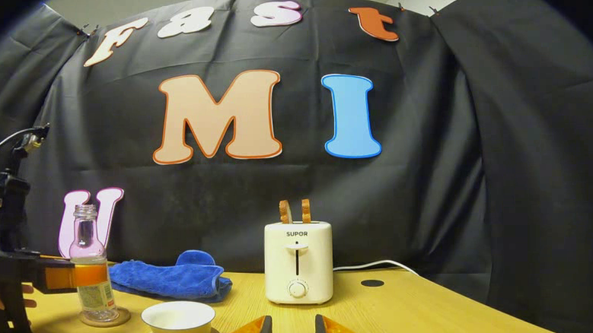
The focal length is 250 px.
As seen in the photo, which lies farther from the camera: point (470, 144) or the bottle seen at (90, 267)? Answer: point (470, 144)
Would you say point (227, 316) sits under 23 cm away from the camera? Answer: no
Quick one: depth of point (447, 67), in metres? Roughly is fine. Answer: 0.72 m
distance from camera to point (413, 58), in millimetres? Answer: 754 mm
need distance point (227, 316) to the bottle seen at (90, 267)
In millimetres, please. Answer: 248 mm
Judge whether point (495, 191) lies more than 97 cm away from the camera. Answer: no
